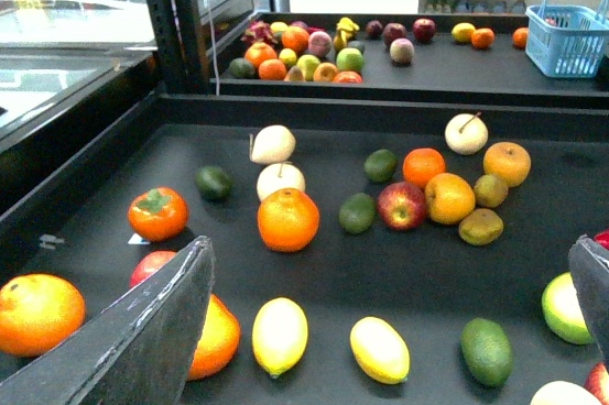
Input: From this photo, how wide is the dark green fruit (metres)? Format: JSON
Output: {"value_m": 0.057}
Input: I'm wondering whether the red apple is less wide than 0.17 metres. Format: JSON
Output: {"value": true}
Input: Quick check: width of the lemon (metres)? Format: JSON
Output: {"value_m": 0.076}
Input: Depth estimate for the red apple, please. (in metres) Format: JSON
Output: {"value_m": 0.727}
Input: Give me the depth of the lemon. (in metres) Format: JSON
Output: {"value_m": 0.512}
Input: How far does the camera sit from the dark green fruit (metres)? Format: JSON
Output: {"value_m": 0.502}
